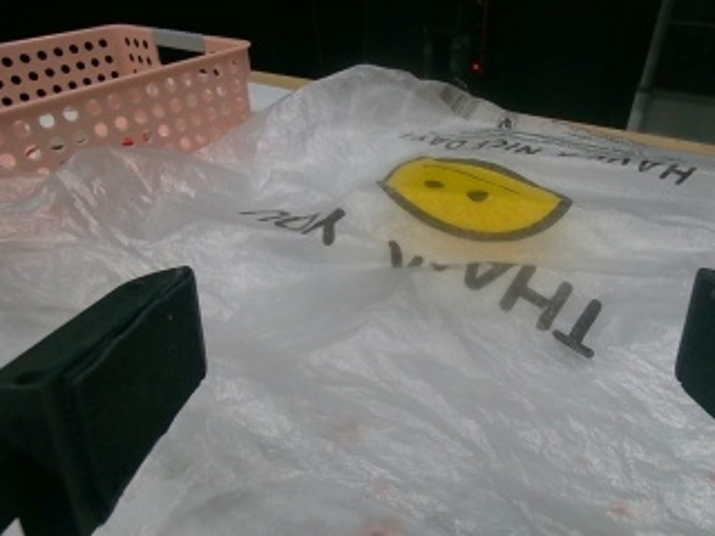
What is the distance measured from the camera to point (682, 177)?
264mm

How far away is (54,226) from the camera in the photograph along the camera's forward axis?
0.34m

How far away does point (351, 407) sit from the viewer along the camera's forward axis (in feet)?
0.64

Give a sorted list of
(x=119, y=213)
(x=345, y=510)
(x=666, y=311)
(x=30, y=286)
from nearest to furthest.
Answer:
(x=345, y=510) < (x=666, y=311) < (x=30, y=286) < (x=119, y=213)

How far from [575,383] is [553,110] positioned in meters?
1.84

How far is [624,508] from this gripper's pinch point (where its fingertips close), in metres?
0.10

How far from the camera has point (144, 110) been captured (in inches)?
14.34

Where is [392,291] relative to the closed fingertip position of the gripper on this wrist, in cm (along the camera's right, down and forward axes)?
(-0.1, 0.5, 13.0)

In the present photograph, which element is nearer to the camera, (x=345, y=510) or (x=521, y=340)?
(x=345, y=510)

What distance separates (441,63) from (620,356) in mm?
1898

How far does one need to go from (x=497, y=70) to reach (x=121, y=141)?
193.6 centimetres

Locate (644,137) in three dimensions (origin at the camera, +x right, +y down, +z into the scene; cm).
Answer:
(27.1, -12.4, 43.4)

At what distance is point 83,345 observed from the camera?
63mm

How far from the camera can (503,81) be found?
77.55 inches

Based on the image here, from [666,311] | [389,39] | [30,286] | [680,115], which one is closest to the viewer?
[666,311]

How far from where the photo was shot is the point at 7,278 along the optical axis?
30.1 cm

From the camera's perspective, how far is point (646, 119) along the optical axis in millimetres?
1460

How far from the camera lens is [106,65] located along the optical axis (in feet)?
1.71

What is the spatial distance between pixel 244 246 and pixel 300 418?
14.1 cm

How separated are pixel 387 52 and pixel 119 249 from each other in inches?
63.36

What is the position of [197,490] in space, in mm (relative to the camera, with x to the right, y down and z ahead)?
(-56, 79, 176)

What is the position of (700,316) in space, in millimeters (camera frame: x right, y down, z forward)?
(58, 8, 78)

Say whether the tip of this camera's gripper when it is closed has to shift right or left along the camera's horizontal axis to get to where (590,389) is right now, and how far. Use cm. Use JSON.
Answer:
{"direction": "right", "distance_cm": 7.4}

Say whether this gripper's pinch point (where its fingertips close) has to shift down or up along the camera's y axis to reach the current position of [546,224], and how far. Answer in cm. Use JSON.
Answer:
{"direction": "up", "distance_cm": 3.0}

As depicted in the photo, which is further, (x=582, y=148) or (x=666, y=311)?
(x=582, y=148)

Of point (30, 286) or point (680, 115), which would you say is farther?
point (680, 115)

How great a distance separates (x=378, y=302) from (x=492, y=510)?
11.0 centimetres
